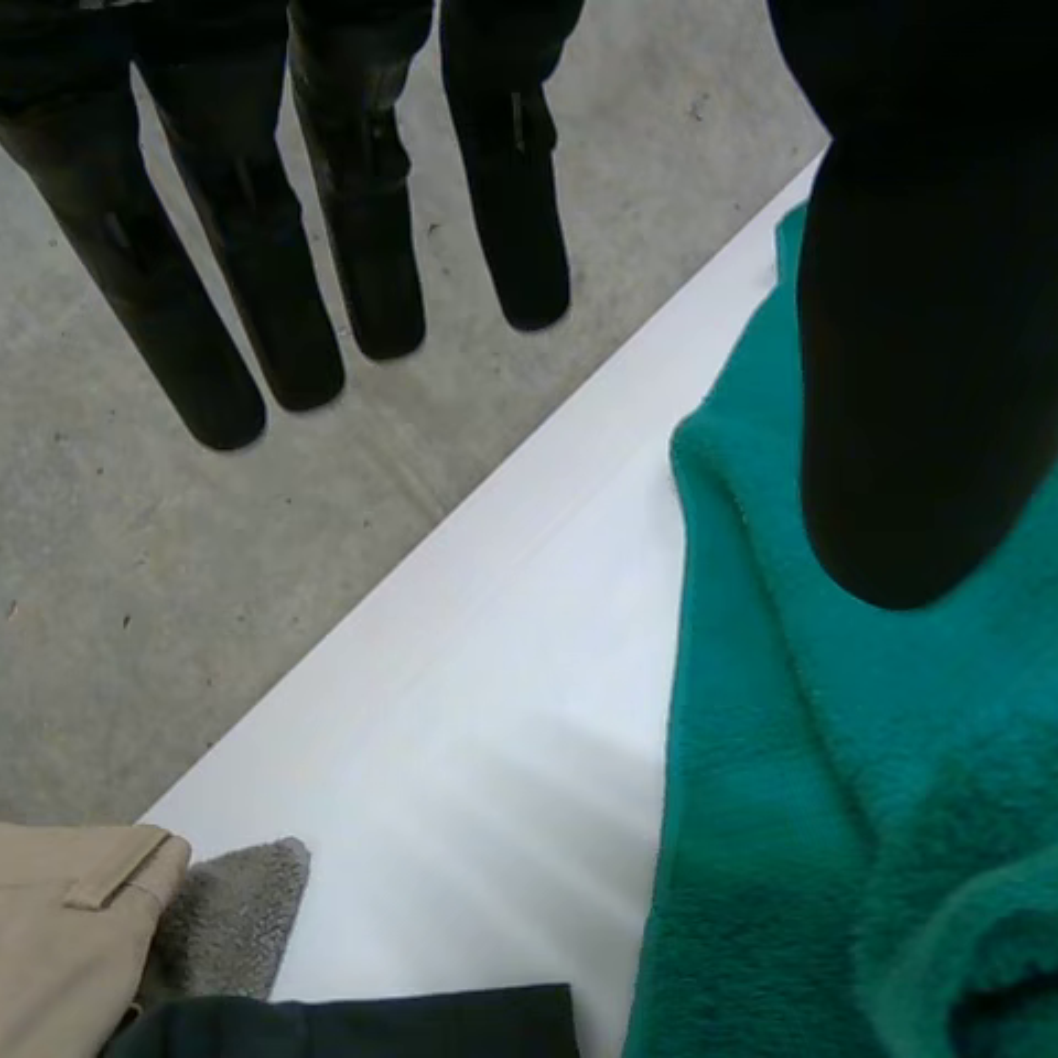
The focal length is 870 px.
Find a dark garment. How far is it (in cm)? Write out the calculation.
Position in the image: (514, 1023)
Endpoints: (139, 1021), (571, 1021)
Apparent span = 571 − 139 = 432 px
Real span ≈ 12.0 cm
Depth = focal length × real span ÷ apparent span = 870 × 12.0 ÷ 432 = 24.2 cm
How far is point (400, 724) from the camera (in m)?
0.43
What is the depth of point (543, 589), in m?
0.44
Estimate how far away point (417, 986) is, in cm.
27.3
